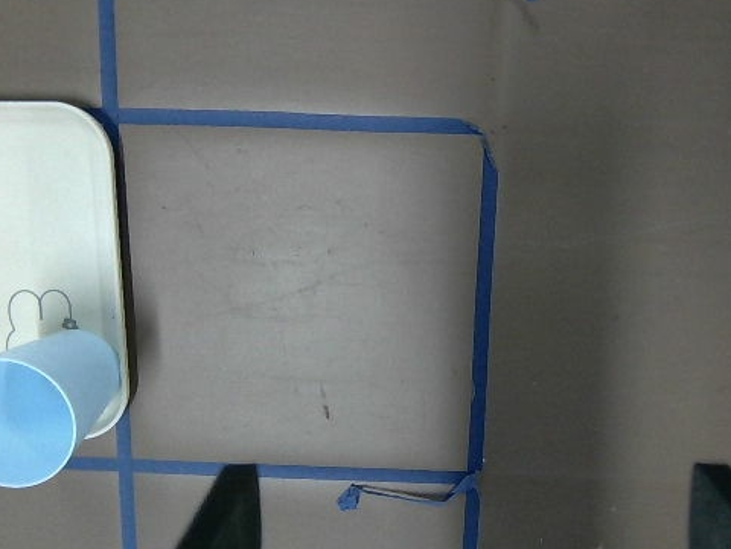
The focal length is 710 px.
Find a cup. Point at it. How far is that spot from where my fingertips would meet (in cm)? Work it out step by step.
Where the fingertips would meet: at (481, 477), depth ≈ 16.0 cm
Cup: at (19, 410), depth ≈ 44.0 cm
Ahead = object depth - fingertip depth = 44.0 - 16.0 = 28.0 cm
Right of the fingertips ≈ -26.7 cm
Down from the fingertips ≈ 5.9 cm
Distance = √(ahead² + right² + down²) = √(28.0² + (-26.7)² + 5.9²) = 39.1 cm
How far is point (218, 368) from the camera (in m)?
0.471
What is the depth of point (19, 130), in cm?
44.2
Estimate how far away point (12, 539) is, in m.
0.497
